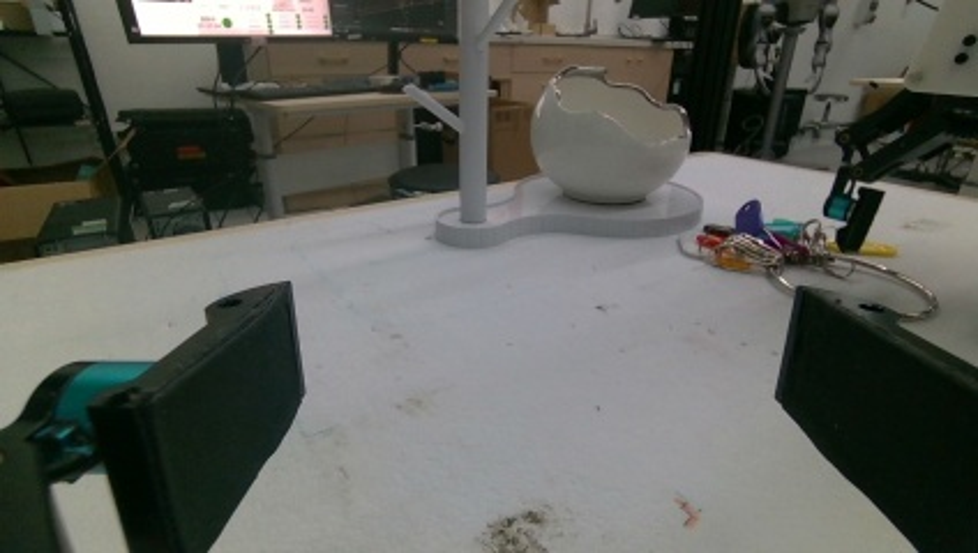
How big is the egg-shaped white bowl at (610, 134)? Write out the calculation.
Actual size ≈ 12.5 cm
Edges: (536, 106), (671, 176)
Size in the image = √((671 − 536)² + (176 − 106)²) = 152 px
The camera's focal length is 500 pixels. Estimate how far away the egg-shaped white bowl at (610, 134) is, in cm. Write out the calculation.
Distance = focal length × actual size ÷ size in the image = 500 × 12.5 ÷ 152 = 41.1 cm
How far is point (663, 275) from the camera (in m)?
0.324
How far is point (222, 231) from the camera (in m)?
0.392
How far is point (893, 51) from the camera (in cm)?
388.7
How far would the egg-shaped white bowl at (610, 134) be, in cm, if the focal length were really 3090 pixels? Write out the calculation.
Distance = focal length × actual size ÷ size in the image = 3090 × 12.5 ÷ 152 = 254.1 cm
